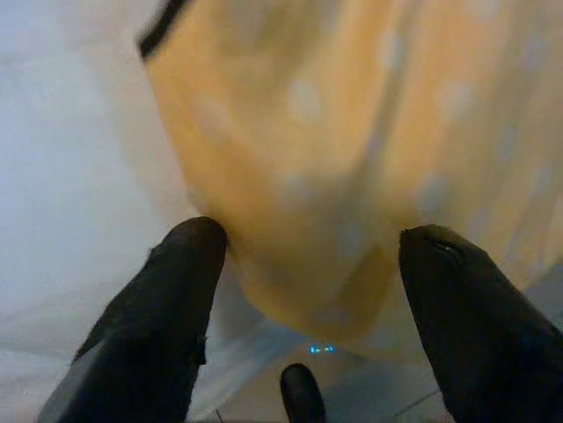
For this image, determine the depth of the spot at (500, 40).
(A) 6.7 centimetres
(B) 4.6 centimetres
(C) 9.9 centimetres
(C) 9.9 centimetres

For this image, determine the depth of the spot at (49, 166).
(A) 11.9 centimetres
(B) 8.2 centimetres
(A) 11.9 centimetres

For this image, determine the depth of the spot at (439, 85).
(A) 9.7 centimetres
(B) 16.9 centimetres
(A) 9.7 centimetres

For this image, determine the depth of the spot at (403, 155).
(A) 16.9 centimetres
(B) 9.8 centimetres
(B) 9.8 centimetres

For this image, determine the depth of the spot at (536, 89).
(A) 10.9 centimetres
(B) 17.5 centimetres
(A) 10.9 centimetres

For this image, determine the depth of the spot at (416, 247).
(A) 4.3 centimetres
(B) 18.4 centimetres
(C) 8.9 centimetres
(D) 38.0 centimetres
(C) 8.9 centimetres

